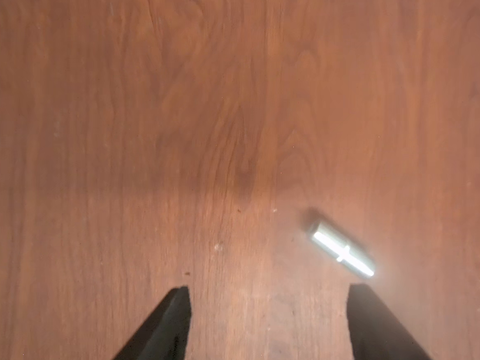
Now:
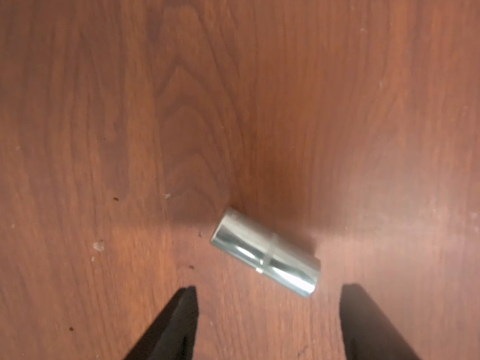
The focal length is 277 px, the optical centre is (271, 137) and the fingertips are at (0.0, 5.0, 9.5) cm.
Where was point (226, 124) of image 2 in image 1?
[318, 166]
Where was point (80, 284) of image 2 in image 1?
[196, 278]
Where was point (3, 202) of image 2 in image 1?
[154, 210]
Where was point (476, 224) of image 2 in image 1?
[457, 236]
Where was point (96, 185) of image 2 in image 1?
[227, 200]
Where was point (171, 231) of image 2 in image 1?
[273, 237]
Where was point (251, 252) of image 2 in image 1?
[334, 249]
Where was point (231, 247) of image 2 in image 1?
[323, 244]
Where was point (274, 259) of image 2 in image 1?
[349, 253]
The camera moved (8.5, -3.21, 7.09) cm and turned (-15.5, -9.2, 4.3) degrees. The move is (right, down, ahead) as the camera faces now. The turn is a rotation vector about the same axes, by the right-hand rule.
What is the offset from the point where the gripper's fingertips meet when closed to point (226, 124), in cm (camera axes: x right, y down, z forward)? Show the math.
In image 1: (318, 166)
Lens distortion: small
Corrected for the turn = (318, 166) rotated by (15.5, 9.2, -4.3) degrees = (366, 84)
Parallax in x = 366 - 226 = 140 px
Pixels from centre = 366 - 271 = 95 px
Depth = (focal length * move right - pixels from centre * move ahead) / parallax = (277 * 8.5 - 95 * 7.09) / 140 = (2354.5 - 673.55) / 140 = 1680.95 / 140 = 12.0 cm
Right of the camera = (x - centre x) * depth / focal length = (226 - 271) * 12.0 / 277 = -1.9 cm
Down from the camera = (y - centre y) * depth / focal length = (124 - 137) * 12.0 / 277 = -0.6 cm
From the fingertips = (right, down, depth) - fingertips = (-1.9, -0.6, 12.0) - (0.0, 5.0, 9.5) = (-1.9, -5.6, 2.5) cm
Between the fingers? no
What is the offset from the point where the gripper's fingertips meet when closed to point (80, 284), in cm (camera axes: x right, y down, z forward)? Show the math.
In image 1: (196, 278)
Lens distortion: small
Corrected for the turn = (196, 278) rotated by (15.5, 9.2, -4.3) degrees = (254, 194)
Parallax in x = 254 - 80 = 174 px
Pixels from centre = 254 - 271 = -17 px
Depth = (focal length * move right - pixels from centre * move ahead) / parallax = (277 * 8.5 - (-17) * 7.09) / 174 = (2354.5 - (-120.53)) / 174 = 2475.03 / 174 = 14.2 cm
Right of the camera ≈ -9.8 cm
Down from the camera ≈ 7.1 cm
From the fingertips = (right, down, depth) - fingertips = (-9.8, 7.1, 14.2) - (0.0, 5.0, 9.5) = (-9.8, 2.1, 4.7) cm
Between the fingers? no
